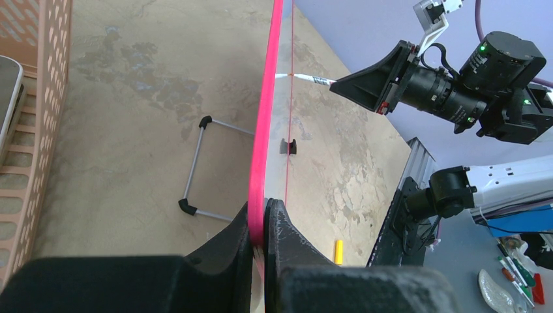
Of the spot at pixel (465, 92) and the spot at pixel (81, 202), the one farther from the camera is the spot at pixel (465, 92).
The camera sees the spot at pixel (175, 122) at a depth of 403 mm.
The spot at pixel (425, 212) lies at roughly 608 mm from the camera.
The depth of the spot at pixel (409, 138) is 883 mm.
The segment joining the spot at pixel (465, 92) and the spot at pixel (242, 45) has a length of 408 mm.
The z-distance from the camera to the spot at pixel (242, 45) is 573 mm.
